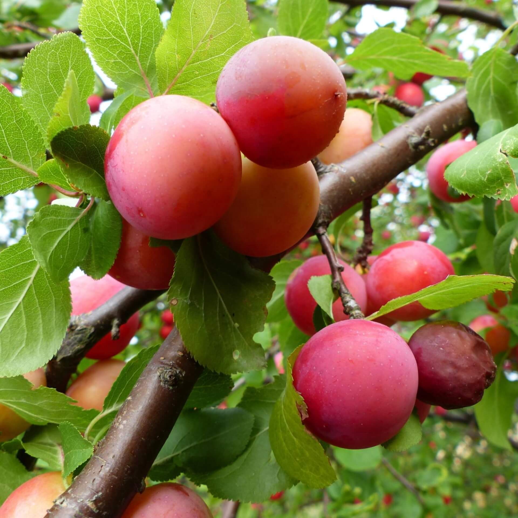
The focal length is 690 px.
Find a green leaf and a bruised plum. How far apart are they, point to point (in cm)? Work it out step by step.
Green leaf: at (219, 304), depth ≈ 16.8 cm
Bruised plum: at (452, 364), depth ≈ 16.2 cm
Offset across the image ≈ 5.7 cm
Depth offset = 16.8 − 16.2 = 0.6 cm
Total distance = √(offset across the image² + depth offset²) = √(5.7² + 0.6²) = 5.7 cm
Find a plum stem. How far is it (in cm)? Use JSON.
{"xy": [337, 275], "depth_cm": 18.3}
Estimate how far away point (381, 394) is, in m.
0.148
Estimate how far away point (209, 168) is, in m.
0.140
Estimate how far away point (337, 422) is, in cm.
15.0
